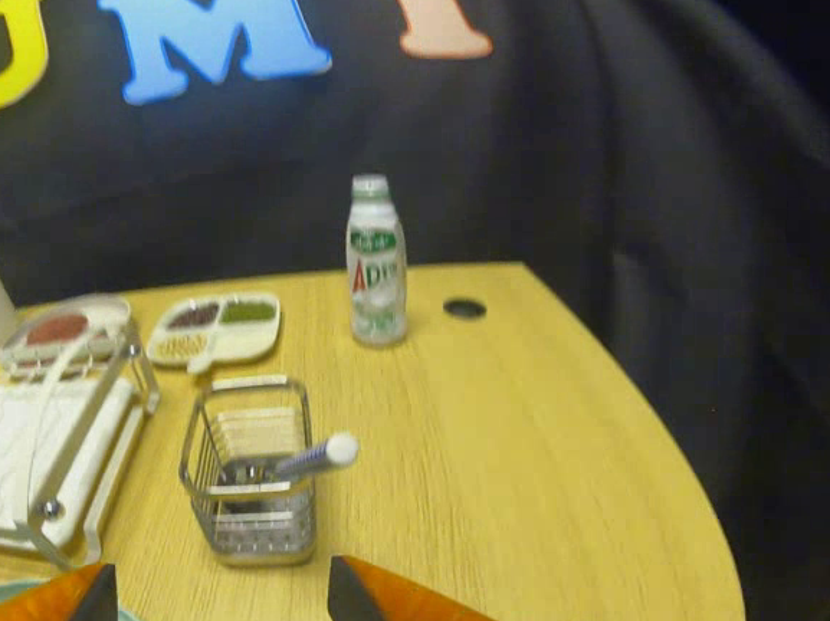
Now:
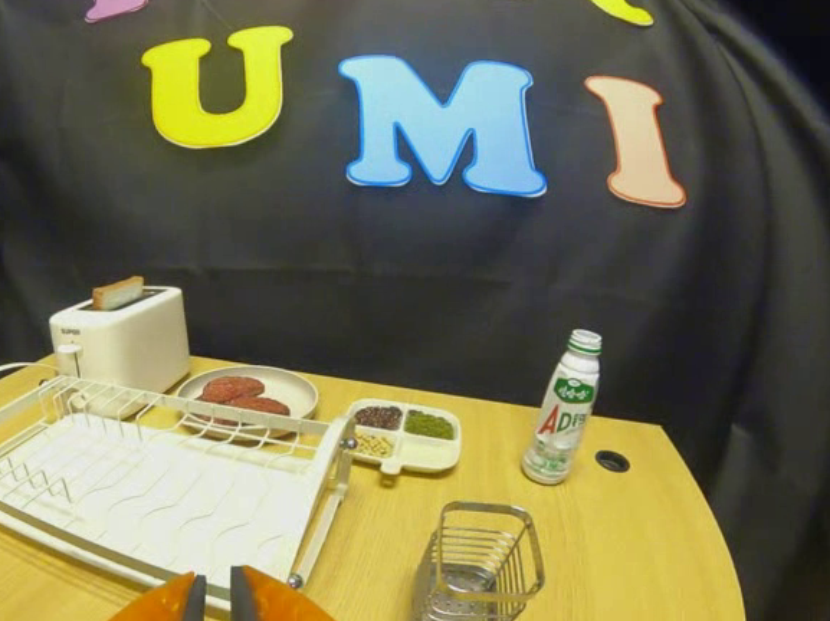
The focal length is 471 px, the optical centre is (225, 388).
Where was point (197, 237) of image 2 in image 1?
[1, 196]
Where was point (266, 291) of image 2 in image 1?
[76, 228]
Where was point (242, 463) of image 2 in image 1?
[59, 402]
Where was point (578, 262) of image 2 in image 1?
[390, 124]
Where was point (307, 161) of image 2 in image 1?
[84, 97]
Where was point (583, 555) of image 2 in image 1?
[437, 424]
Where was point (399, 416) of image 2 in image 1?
[216, 311]
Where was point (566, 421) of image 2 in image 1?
[374, 275]
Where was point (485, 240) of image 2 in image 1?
[279, 124]
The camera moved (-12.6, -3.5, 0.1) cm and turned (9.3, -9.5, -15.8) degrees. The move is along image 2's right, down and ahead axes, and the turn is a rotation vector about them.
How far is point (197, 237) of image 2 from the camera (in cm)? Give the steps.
Match in image 1: (1, 196)
Lens distortion: too large to triangulate
Depth ≈ 83.3 cm
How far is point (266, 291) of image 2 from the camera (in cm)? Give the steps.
Match in image 1: (76, 228)
Lens distortion: too large to triangulate
Depth ≈ 83.2 cm
